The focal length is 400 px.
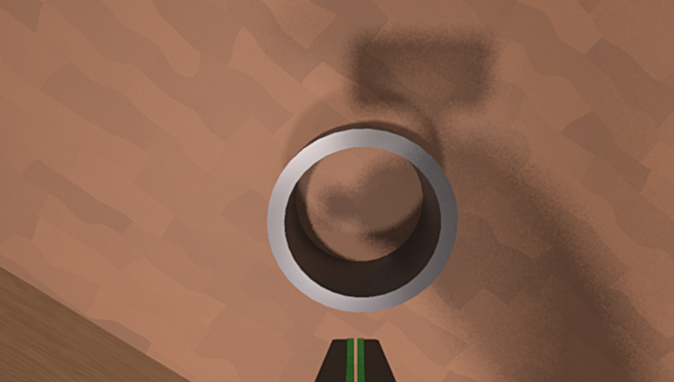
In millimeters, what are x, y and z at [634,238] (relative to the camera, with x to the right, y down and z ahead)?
(185, 29, 242)

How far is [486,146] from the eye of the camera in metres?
0.231

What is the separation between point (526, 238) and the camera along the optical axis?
0.797 ft

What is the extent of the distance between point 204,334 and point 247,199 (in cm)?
9.5

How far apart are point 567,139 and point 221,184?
0.671 ft

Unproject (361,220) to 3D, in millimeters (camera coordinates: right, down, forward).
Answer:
(15, 18, 243)

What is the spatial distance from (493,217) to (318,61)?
0.138 m

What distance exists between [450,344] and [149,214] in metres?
0.206

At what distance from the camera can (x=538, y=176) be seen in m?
0.235

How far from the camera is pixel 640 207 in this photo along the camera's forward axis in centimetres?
23.7

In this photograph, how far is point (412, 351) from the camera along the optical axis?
10.27 inches

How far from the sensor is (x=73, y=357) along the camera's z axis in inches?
24.52

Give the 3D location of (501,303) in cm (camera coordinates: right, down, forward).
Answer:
(10.6, 7.2, 25.3)

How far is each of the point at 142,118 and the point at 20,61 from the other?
69 millimetres

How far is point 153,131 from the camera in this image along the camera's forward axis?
0.233 meters

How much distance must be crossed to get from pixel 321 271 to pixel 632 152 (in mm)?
195

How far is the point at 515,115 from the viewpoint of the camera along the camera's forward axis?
22.7 centimetres

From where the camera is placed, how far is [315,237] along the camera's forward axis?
0.245 m
